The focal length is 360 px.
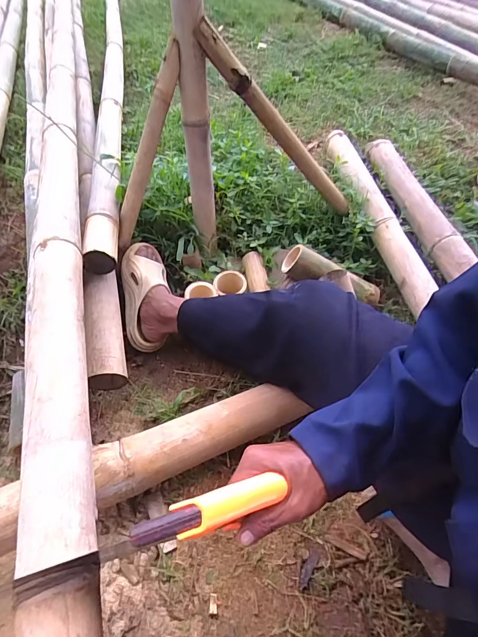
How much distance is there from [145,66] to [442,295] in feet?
5.33

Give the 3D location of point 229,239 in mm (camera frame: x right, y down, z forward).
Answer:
(-25, -212, 968)

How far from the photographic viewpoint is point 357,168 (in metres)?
1.00

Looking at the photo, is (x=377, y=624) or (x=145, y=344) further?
(x=145, y=344)

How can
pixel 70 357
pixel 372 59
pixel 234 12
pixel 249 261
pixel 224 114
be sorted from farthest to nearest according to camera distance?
1. pixel 234 12
2. pixel 372 59
3. pixel 224 114
4. pixel 249 261
5. pixel 70 357

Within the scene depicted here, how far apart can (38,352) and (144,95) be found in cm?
126.7

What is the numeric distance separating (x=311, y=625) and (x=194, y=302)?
0.59 meters

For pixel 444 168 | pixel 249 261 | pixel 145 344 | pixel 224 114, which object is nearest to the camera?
pixel 145 344

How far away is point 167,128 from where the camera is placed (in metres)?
1.19

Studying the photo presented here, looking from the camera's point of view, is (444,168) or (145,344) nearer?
(145,344)

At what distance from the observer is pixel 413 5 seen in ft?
5.01

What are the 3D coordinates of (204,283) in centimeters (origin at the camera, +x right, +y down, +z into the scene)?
(-8.0, -8.2, 84.2)

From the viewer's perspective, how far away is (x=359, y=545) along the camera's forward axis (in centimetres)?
62.6

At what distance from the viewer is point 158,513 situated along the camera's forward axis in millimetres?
639

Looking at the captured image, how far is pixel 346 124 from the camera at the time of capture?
1261mm

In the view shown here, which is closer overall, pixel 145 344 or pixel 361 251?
pixel 145 344

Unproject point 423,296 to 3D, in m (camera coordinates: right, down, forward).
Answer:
(0.414, -0.049, 0.814)

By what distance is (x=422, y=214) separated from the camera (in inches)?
37.32

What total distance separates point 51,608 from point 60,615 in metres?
0.01

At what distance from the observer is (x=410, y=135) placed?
1192 millimetres

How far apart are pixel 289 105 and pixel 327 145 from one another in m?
0.35

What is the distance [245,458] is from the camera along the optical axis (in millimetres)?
349

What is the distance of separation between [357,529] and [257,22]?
196.2 centimetres
